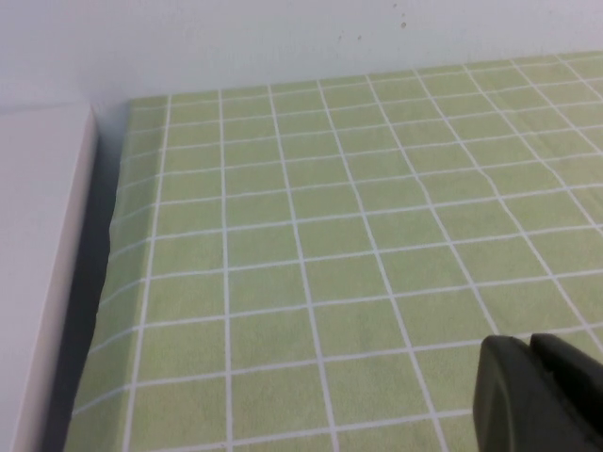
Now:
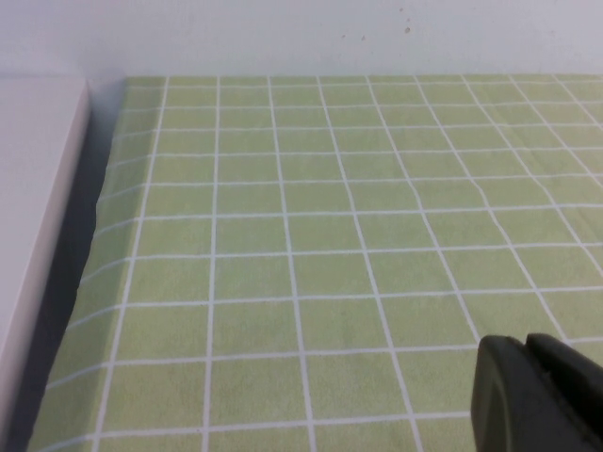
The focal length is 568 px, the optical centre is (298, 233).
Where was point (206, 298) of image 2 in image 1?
[222, 313]
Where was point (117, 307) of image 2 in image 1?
[135, 328]
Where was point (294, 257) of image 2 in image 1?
[306, 264]
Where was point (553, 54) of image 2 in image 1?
[554, 33]
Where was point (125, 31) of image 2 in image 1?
[124, 54]
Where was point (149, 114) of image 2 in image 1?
[154, 133]
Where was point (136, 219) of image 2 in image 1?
[148, 240]
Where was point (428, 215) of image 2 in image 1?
[437, 209]
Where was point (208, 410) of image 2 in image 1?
[231, 424]
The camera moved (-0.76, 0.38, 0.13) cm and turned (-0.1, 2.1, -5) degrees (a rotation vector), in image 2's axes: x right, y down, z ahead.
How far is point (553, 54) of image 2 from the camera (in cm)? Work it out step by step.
Match in image 1: (554, 33)
Lens distortion: small
Without the rotation = (554, 33) rotated by (0.1, -2.1, 5) degrees = (546, 57)
Parallax in x = 546 - 553 = -7 px, too small to triangulate
Depth ≈ 57.8 cm
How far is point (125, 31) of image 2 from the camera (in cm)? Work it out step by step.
Match in image 1: (124, 54)
Lens distortion: small
Without the rotation = (124, 54) rotated by (0.1, -2.1, 5) degrees = (117, 35)
Parallax in x = 117 - 125 = -8 px, too small to triangulate
Depth ≈ 52.6 cm
